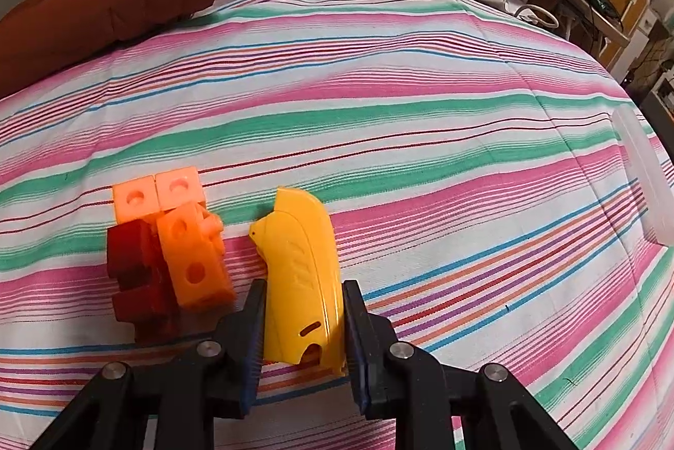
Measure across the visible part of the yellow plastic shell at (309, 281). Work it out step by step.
True size ≈ 2.6 cm
Edge pixels: (266, 286), (340, 278)
Apparent size = √((340 - 266)² + (286 - 278)²) = 74 px
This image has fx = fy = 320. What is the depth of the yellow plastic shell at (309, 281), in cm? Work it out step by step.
Depth = focal length · true size / apparent size = 320 · 2.6 / 74 = 11.2 cm
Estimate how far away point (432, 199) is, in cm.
14.8
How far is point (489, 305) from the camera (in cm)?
12.3
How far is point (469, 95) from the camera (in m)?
0.19
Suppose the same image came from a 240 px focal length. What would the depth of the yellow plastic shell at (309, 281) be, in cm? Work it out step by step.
Depth = focal length · true size / apparent size = 240 · 2.6 / 74 = 8.4 cm
